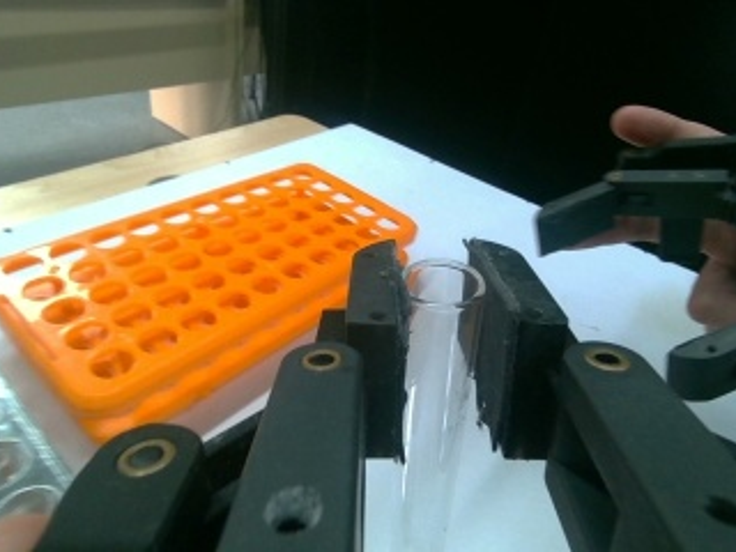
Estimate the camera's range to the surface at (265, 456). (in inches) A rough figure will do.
2in
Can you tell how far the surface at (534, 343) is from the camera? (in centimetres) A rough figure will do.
8cm
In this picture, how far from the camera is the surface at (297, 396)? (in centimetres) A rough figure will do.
7cm
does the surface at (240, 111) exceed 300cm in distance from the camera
no
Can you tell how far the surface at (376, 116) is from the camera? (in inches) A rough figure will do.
56in
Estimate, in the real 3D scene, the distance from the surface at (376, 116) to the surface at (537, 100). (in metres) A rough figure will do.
0.49m
